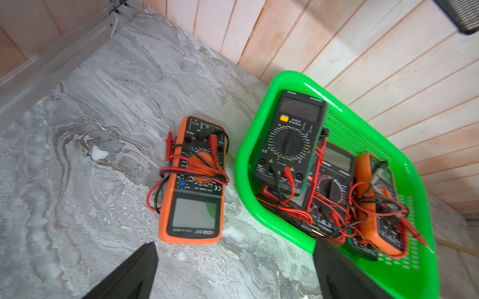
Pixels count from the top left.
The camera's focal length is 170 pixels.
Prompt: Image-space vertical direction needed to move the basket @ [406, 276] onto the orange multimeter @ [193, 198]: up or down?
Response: up

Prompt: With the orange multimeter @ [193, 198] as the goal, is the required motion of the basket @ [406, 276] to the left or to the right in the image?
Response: left

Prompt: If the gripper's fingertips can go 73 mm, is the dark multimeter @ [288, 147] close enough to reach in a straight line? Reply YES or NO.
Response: NO

